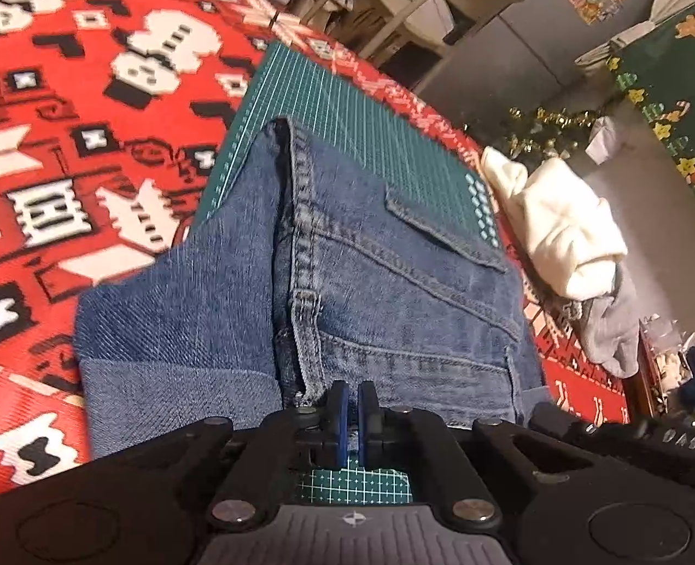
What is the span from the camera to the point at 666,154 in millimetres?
1046

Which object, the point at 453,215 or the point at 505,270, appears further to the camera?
the point at 453,215

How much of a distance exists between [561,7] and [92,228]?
5.919 ft

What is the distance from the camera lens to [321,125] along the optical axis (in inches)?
12.02

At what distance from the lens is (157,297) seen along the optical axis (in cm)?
13.6

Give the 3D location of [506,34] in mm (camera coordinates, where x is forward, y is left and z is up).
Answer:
(1367, -648, 1033)

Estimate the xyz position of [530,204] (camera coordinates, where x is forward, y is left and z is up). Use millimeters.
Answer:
(418, -204, 89)

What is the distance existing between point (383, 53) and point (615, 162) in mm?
1072

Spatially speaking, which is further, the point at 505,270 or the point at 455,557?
the point at 505,270

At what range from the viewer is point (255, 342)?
6.58 inches

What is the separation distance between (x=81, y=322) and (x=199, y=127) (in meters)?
0.155

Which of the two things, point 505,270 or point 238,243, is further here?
point 505,270

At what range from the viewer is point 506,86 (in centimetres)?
157.0

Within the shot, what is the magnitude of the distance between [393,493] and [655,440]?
13.8 cm

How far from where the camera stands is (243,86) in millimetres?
272

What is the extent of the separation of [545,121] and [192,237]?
1.692 m

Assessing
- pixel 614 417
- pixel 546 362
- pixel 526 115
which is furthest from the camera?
pixel 526 115

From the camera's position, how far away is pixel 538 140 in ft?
4.882

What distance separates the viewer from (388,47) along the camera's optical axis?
156.2 centimetres

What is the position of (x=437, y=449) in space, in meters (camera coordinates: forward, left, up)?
(0.080, -0.019, -0.036)

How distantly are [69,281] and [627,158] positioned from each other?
1663 millimetres

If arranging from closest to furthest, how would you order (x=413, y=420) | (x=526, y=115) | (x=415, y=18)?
(x=413, y=420) → (x=415, y=18) → (x=526, y=115)

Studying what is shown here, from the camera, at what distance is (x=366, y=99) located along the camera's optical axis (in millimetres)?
383
